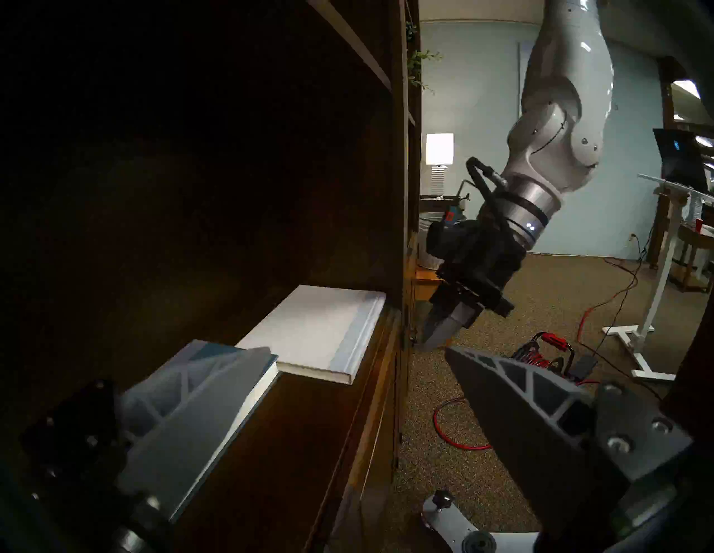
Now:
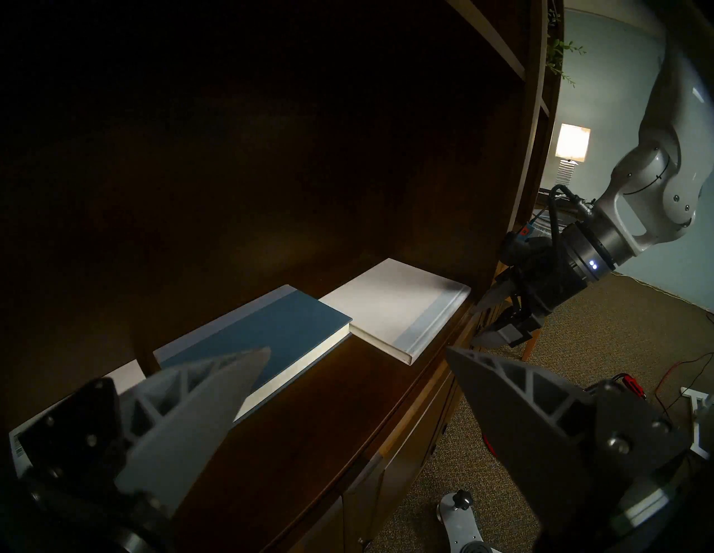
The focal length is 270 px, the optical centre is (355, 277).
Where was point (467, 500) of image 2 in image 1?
[446, 497]
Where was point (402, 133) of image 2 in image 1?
[285, 160]
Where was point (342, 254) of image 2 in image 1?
[250, 293]
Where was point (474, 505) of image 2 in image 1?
[455, 499]
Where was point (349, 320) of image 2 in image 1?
[275, 358]
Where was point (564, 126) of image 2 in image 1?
[429, 136]
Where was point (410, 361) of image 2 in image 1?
[350, 380]
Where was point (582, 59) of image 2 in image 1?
[439, 67]
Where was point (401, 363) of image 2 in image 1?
[342, 385]
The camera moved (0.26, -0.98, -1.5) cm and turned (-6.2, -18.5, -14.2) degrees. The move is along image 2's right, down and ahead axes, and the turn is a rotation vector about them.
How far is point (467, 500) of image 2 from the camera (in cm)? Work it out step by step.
In image 1: (446, 497)
Lens distortion: too large to triangulate
Depth by eye ≈ 66.9 cm
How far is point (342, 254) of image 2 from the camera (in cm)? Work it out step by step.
In image 1: (250, 293)
Lens distortion: small
Without the rotation = (250, 293) rotated by (6.2, 18.5, 14.2) degrees = (344, 250)
Parallax in y = 250 − 254 = -4 px, too small to triangulate
Depth by eye ≈ 60.9 cm
